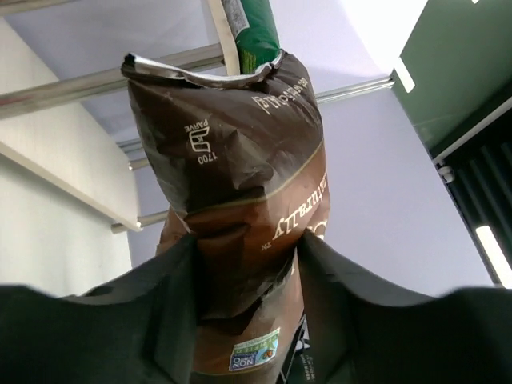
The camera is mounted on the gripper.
Input: Measure the sideways offset of the bag near column 250, row 16 from the jaws.
Output: To be in line with the bag near column 250, row 16, the fingertips should slide 0.8 cm left.
Input: Tool tip moves 54 cm along its heading. Still short of the bag near column 250, row 16 afterwards?
Output: No
